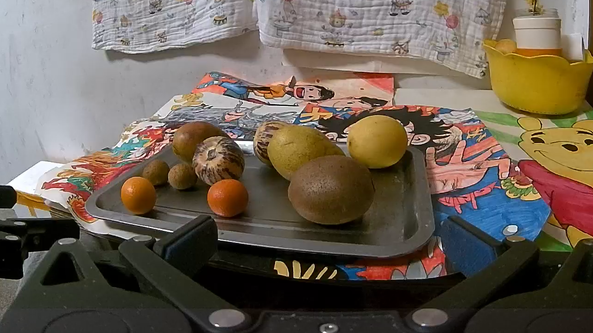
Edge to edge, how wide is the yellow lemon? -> approximately 6.1cm
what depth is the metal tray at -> approximately 24.7cm
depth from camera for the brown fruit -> approximately 24.0cm
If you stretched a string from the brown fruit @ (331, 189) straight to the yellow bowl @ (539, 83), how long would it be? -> approximately 37.7cm
